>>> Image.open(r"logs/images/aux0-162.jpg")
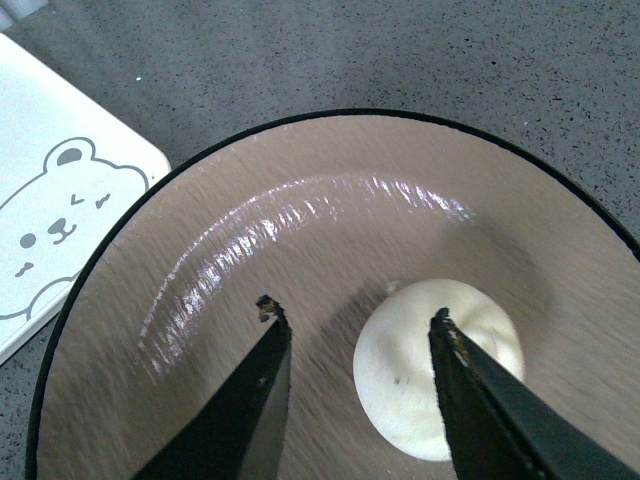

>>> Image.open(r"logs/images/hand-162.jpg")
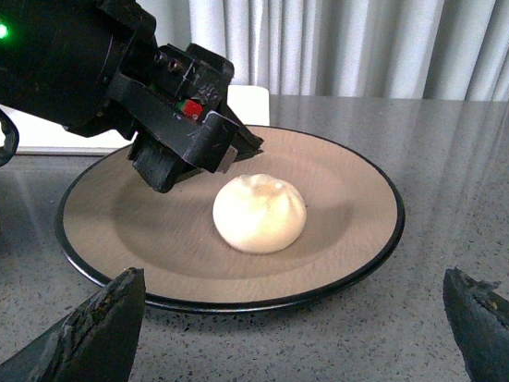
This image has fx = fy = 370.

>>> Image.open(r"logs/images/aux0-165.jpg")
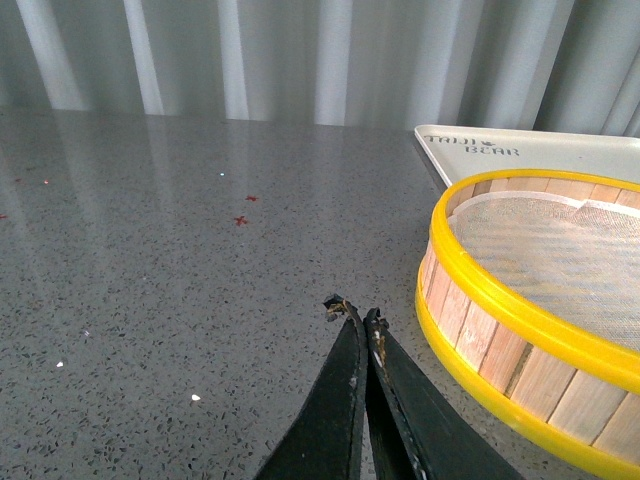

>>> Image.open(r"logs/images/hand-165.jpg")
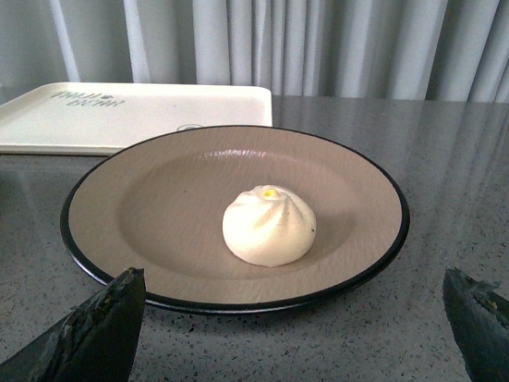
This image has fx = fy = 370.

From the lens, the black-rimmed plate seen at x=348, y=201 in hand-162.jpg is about 26.1 centimeters away.
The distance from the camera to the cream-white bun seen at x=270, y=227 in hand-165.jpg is 20.7 centimeters.
